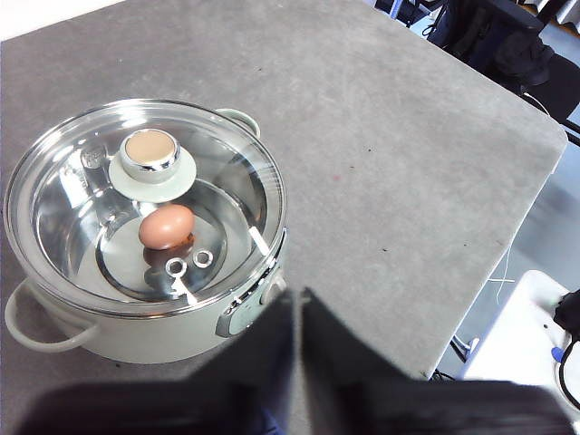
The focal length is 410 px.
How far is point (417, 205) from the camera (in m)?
0.610
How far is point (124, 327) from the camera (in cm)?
32.2
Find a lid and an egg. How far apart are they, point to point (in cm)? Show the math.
Lid: at (73, 217), depth ≈ 40.6 cm
Egg: at (168, 227), depth ≈ 40.5 cm
Difference across the image ≈ 9.3 cm
Depth difference = 40.6 - 40.5 = 0.1 cm
Straight-line distance = √(difference across the image² + depth difference²) = √(9.3² + 0.1²) = 9.3 cm
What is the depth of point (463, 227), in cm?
60.0
